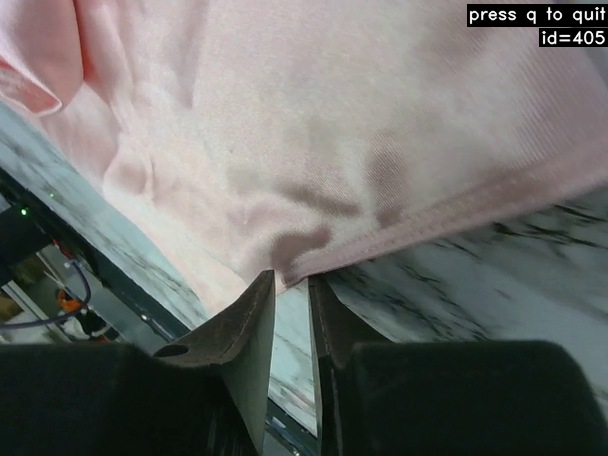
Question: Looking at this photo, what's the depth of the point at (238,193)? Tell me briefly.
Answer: About 14.3 cm.

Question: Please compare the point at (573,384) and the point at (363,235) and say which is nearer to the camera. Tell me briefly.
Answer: Pretty sure it's the point at (573,384).

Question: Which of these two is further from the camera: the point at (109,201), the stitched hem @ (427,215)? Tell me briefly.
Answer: The point at (109,201) lies farther out.

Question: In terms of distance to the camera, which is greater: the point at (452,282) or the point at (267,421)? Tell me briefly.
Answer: Looks like the point at (267,421).

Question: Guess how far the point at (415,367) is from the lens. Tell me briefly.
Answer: 3.3 cm or so.

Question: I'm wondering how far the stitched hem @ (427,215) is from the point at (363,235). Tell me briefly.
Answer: Approximately 2.3 cm.

